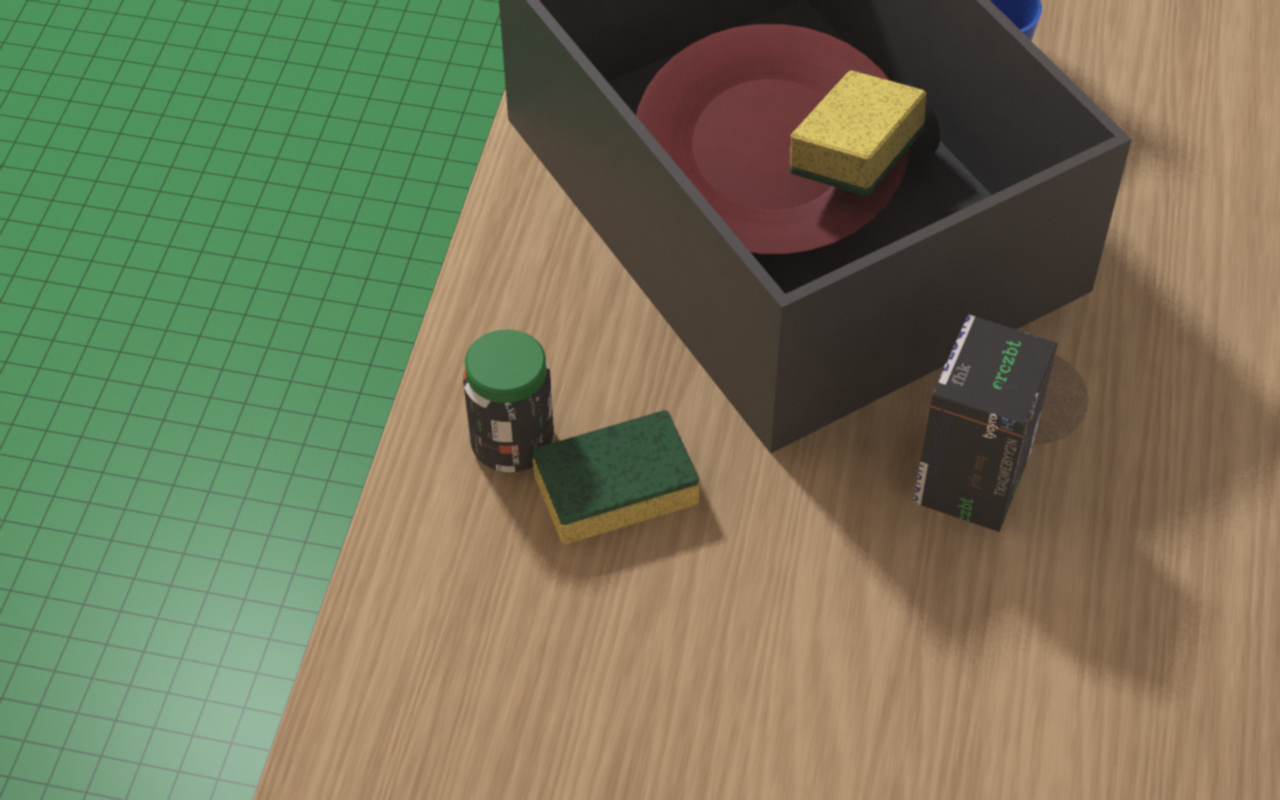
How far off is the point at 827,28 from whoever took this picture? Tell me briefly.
About 183 cm.
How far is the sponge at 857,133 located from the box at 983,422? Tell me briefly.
About 27 cm apart.
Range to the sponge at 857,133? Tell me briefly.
Its depth is about 157 cm.
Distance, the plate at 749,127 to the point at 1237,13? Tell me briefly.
That's roughly 48 cm.
